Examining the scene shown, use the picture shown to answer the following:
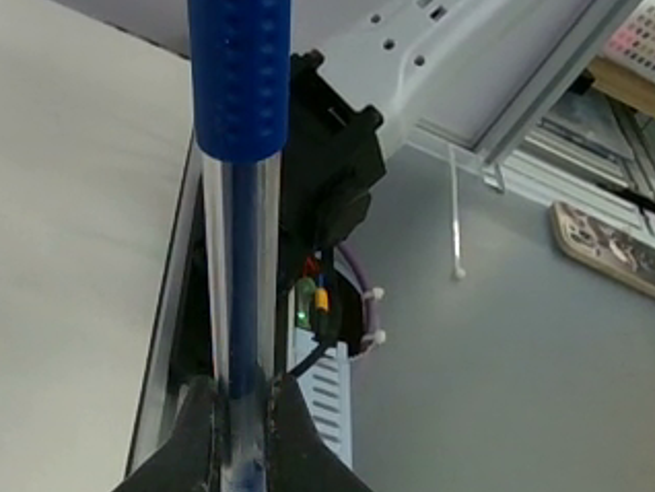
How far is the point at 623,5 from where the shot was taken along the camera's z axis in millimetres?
726

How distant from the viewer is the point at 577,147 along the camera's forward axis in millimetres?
972

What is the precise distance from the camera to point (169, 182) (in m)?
0.570

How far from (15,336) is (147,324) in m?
0.080

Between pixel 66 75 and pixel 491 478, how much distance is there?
1.362ft

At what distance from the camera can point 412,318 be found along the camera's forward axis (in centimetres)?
59.9

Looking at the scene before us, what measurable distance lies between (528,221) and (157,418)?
18.63 inches

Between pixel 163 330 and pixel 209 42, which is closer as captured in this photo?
pixel 209 42

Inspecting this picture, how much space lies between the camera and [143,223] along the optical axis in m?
0.527

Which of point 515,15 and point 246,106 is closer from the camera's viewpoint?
point 246,106

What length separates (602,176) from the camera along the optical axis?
951 mm

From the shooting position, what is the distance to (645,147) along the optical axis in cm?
108.6

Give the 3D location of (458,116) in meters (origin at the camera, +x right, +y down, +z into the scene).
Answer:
(0.126, -0.126, 0.813)

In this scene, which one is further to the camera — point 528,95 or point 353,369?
point 528,95

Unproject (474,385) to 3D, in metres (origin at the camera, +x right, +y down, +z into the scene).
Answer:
(0.104, 0.100, 0.581)

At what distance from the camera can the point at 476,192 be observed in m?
0.780
